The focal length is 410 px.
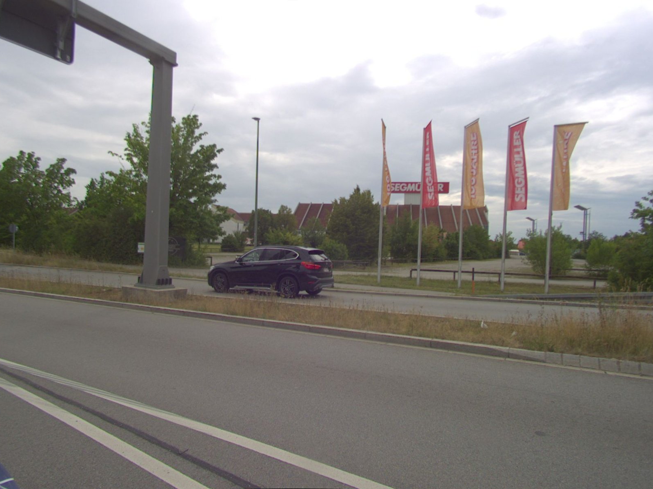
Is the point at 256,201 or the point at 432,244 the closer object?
the point at 256,201

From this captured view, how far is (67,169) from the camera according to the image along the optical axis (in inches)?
1417

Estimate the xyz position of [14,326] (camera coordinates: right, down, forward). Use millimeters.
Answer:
(-5915, 1522, 7298)

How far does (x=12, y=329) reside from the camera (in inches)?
279

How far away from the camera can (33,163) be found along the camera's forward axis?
109 feet

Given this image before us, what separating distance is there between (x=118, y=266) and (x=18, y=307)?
1237 cm

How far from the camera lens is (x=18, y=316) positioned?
8355 millimetres

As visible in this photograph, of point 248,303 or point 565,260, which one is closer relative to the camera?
point 248,303

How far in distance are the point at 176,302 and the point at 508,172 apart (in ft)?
56.5

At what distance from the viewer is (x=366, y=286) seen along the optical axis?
18168 millimetres

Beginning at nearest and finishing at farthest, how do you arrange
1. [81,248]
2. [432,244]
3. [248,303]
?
[248,303] < [81,248] < [432,244]

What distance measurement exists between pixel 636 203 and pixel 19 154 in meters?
43.2

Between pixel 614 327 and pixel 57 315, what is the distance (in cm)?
1008

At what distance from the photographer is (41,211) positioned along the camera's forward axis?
3444 centimetres

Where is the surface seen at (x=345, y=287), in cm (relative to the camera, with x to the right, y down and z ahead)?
(54, 125, 1206)

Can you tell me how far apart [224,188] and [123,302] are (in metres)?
18.6

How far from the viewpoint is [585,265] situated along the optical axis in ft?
117

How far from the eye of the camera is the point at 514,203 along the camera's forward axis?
20316 millimetres

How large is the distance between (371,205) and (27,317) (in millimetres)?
38566

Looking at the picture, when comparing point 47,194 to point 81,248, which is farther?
point 47,194

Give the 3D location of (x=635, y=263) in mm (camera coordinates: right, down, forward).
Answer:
(15373, 933, 21603)

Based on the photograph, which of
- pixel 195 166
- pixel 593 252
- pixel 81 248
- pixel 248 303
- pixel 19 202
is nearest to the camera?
pixel 248 303

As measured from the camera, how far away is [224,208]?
2861 centimetres
